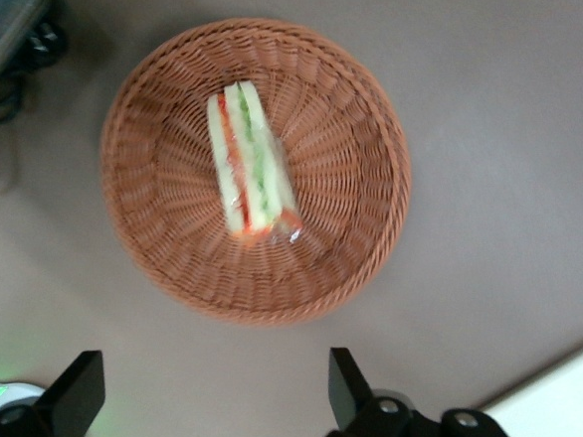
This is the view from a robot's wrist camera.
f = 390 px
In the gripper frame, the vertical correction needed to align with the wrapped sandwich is eight centimetres up.
